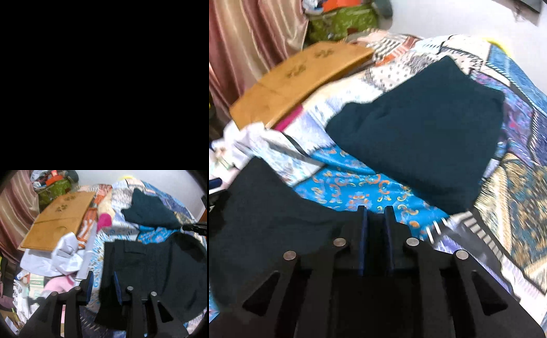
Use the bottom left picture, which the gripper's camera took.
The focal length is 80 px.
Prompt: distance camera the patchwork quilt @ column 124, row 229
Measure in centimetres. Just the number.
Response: 20.2

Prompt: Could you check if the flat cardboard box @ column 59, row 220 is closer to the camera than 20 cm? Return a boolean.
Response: false

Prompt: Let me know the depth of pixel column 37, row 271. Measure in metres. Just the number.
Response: 0.281

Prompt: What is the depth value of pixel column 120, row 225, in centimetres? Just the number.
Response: 18.4

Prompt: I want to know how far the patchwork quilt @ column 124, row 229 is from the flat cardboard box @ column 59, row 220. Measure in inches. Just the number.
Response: 11.3

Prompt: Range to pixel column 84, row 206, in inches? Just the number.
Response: 13.7

